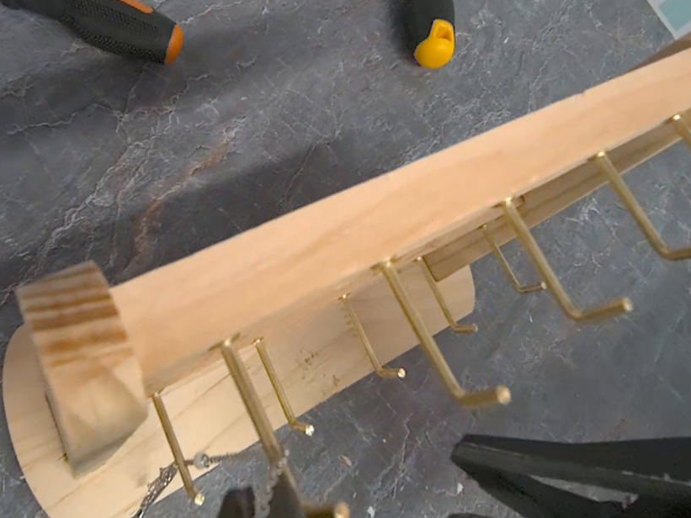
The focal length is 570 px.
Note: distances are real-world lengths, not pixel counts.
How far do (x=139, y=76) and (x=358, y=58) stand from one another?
5.97 inches

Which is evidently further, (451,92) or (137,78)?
(451,92)

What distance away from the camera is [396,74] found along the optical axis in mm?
392

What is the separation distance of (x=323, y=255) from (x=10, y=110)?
237 mm

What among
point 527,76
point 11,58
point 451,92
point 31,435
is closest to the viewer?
point 31,435

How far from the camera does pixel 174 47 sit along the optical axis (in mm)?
292

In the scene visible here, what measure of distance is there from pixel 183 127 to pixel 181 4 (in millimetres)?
83

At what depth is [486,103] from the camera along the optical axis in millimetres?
421

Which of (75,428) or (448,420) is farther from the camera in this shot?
(448,420)

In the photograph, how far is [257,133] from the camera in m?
0.328

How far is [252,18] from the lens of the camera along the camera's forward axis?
0.351 m

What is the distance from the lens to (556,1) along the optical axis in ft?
1.637

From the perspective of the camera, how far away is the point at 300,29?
367mm

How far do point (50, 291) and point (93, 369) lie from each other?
0.053 ft

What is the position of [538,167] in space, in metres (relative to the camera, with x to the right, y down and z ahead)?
(0.045, -0.022, 0.146)

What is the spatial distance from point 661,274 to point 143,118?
0.371 meters

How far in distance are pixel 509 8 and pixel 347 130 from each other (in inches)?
8.10

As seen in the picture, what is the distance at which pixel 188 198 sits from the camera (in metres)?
0.295

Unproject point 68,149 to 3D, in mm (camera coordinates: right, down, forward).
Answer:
(-145, -54, 271)

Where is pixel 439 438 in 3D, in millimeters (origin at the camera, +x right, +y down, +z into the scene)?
(46, 88, 322)

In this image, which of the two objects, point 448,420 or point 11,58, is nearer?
point 11,58

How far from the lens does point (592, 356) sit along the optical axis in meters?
0.389

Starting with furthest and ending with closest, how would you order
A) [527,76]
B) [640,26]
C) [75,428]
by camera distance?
1. [640,26]
2. [527,76]
3. [75,428]
